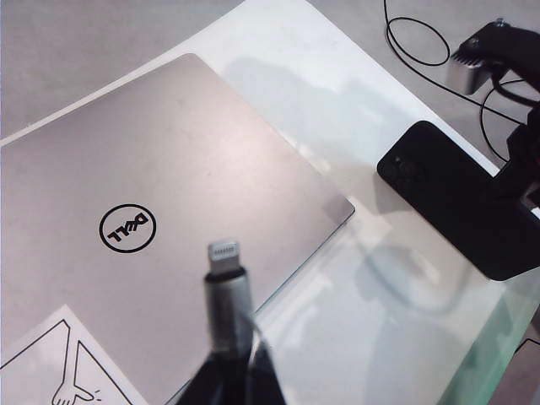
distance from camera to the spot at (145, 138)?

32.9 cm

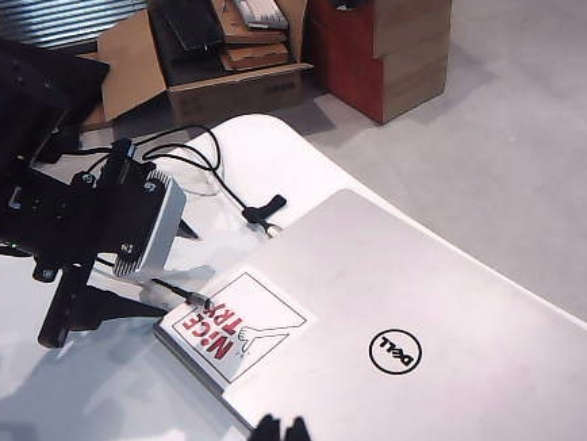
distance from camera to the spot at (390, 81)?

175.3 cm

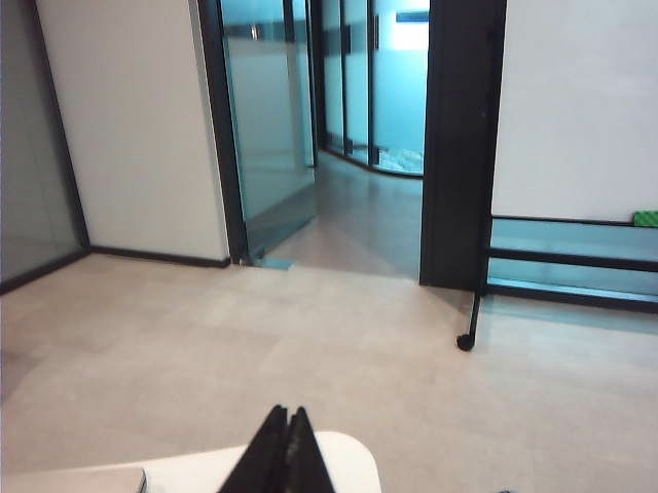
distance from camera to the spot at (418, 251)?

268.1 cm

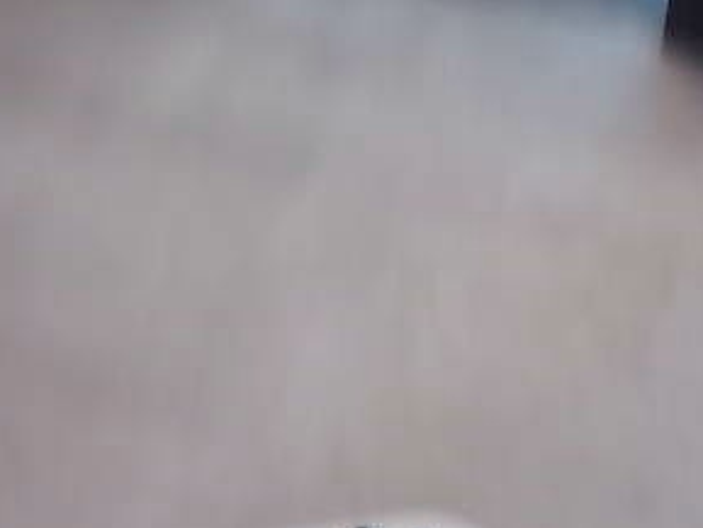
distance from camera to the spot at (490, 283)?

163.0 cm

